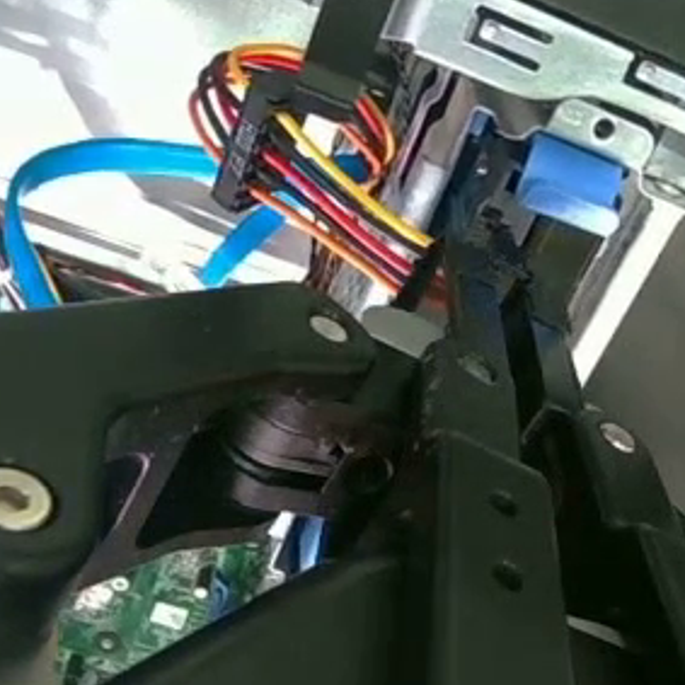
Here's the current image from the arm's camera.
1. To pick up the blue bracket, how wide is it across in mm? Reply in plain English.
12 millimeters, roughly.
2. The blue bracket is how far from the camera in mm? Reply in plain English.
Its depth is about 157 millimeters.
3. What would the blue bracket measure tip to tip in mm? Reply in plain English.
Probably 18 millimeters.
